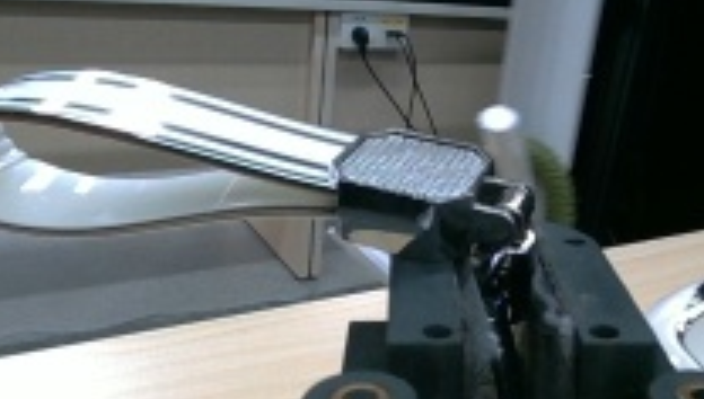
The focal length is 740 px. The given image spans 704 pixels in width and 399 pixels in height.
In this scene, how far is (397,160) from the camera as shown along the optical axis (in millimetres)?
119

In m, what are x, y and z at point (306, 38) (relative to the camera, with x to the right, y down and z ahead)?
(-0.094, -0.348, 1.630)

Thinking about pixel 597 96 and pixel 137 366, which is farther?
pixel 597 96

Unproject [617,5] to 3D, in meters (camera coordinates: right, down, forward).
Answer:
(0.547, -0.401, 1.476)

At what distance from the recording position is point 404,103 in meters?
1.87

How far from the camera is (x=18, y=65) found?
1.39 meters

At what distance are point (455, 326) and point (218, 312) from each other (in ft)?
5.60

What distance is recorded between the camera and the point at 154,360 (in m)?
0.43

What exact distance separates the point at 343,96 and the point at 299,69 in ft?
0.56

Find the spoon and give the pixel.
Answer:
(103,143)

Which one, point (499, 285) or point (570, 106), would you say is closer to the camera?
point (499, 285)

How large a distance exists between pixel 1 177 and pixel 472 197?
0.396ft

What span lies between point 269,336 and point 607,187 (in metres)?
1.27

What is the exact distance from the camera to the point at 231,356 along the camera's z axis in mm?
438

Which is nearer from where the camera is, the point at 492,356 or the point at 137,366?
the point at 492,356

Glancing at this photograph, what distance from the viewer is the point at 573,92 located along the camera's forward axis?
0.567 ft

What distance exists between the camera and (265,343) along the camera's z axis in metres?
0.45

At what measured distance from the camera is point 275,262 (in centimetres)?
201.0
